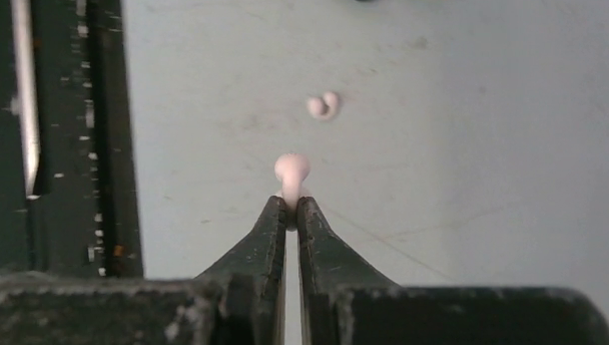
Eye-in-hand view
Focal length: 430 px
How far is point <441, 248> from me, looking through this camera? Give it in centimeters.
Approximately 39.9 centimetres

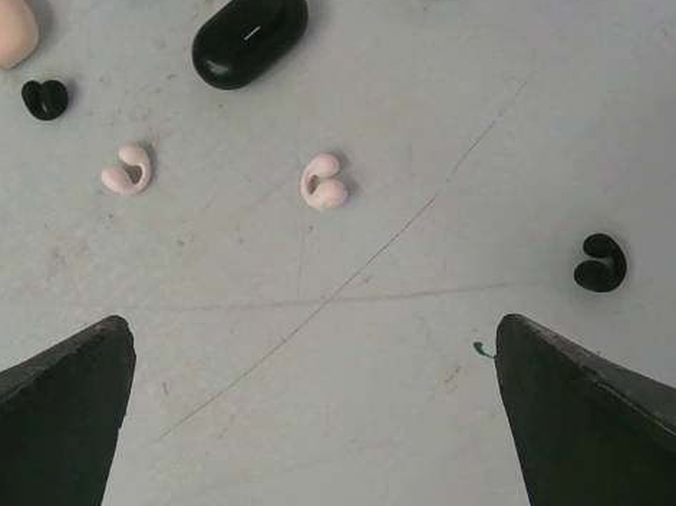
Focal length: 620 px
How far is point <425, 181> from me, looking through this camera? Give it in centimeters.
Approximately 31.1 centimetres

